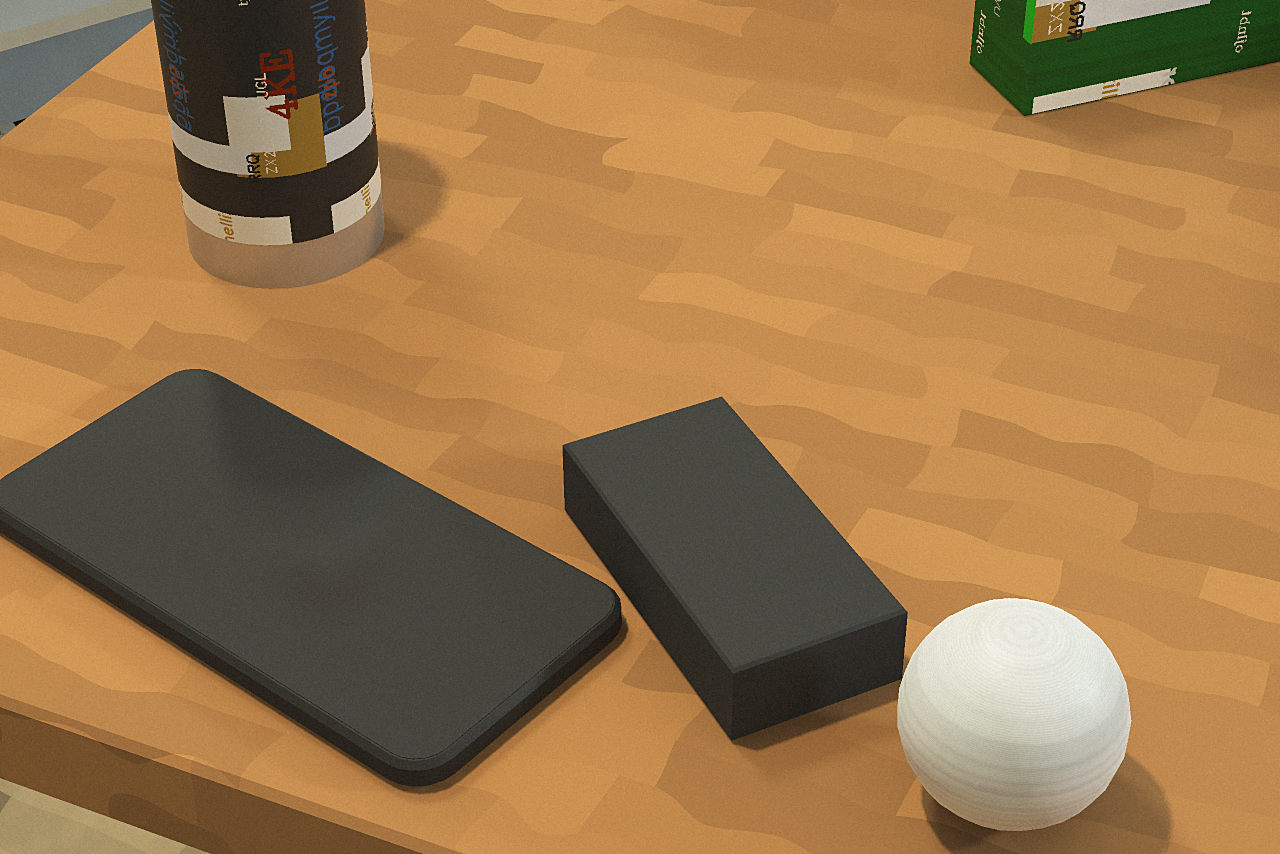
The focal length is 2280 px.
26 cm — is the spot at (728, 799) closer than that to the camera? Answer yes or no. no
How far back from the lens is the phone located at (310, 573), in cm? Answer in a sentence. The camera sees the phone located at (310, 573) at a depth of 54.7 cm.
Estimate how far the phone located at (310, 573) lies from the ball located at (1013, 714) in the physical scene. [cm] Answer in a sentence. Between the ball located at (1013, 714) and the phone located at (310, 573), the distance is 17.9 cm.
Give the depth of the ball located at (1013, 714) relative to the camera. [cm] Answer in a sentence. The ball located at (1013, 714) has a depth from the camera of 46.0 cm.
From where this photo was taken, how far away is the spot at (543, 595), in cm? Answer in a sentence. The photo places the spot at (543, 595) at a depth of 54.0 cm.
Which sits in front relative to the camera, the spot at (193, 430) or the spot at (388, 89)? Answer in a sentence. From the camera's viewpoint, the closer of the spot at (193, 430) and the spot at (388, 89) is the spot at (193, 430).
